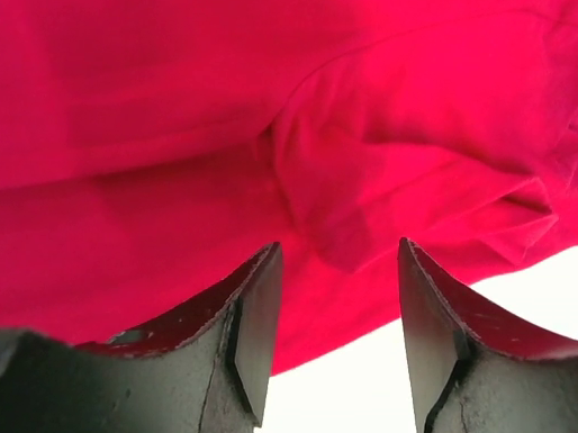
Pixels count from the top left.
Measured sideways from the fingers, the position of the crimson red cloth t-shirt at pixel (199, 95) is 4.3 cm left.
Along where the gripper points, the separation between its tips and the crimson red cloth t-shirt is 3.2 cm.
